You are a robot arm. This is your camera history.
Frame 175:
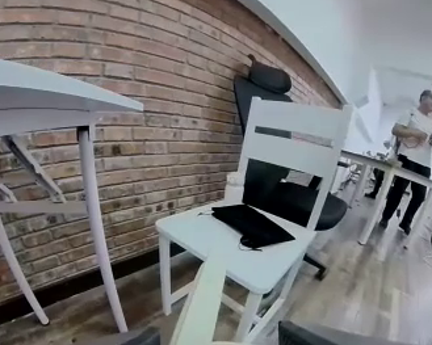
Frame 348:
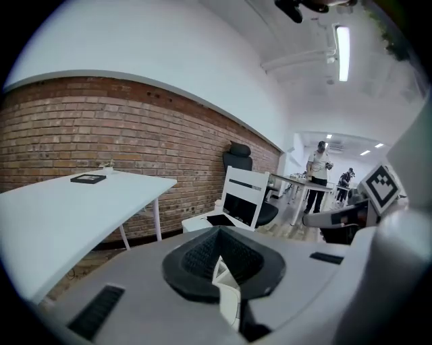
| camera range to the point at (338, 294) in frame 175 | 32.1 inches |
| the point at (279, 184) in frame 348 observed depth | 103.6 inches |
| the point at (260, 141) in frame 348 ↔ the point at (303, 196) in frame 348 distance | 47.6 inches |
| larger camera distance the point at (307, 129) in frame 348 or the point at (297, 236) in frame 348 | the point at (307, 129) in frame 348 |
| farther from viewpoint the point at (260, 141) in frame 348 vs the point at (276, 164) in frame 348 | the point at (276, 164) in frame 348 |
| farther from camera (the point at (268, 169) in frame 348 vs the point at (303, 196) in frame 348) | the point at (268, 169) in frame 348 |
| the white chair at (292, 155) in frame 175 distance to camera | 26.3 inches |
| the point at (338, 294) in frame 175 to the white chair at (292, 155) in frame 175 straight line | 31.8 inches |
